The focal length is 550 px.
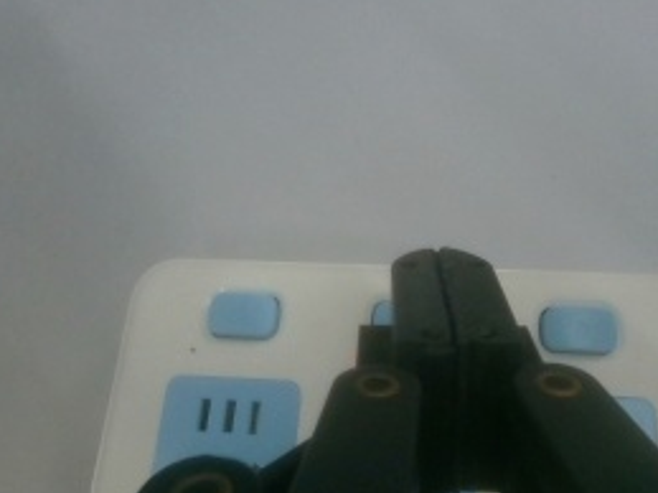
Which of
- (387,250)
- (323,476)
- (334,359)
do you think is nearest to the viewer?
(323,476)

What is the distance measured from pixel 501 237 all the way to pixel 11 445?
161 mm

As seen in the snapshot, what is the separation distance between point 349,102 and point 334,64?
1.7 cm

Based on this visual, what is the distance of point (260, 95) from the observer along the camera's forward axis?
20.2cm

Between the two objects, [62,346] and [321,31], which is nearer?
[62,346]

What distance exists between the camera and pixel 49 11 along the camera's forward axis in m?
0.229

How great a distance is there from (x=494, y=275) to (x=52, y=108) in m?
0.185

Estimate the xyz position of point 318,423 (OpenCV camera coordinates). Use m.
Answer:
(-0.001, 0.020, 0.064)

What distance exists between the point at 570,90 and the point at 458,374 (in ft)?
0.478

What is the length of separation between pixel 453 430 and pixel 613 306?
0.252ft

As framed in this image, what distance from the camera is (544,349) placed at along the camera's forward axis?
13.0cm

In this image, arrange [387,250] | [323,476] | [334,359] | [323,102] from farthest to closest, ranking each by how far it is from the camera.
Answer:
[323,102] → [387,250] → [334,359] → [323,476]

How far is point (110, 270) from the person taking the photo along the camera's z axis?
18.8cm

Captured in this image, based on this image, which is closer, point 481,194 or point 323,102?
point 481,194

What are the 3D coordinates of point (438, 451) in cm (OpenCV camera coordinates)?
(1.6, 2.9, 7.7)

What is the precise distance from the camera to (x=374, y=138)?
0.620 feet

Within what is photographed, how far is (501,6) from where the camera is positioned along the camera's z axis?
199 mm

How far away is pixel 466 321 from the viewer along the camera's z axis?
8.0 centimetres

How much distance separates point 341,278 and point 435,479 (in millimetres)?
72

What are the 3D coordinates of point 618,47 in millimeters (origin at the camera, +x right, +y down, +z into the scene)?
(103, -71, 187)

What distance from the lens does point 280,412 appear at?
0.135 metres

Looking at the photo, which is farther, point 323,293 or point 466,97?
point 466,97

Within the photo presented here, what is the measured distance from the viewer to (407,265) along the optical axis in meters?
0.103
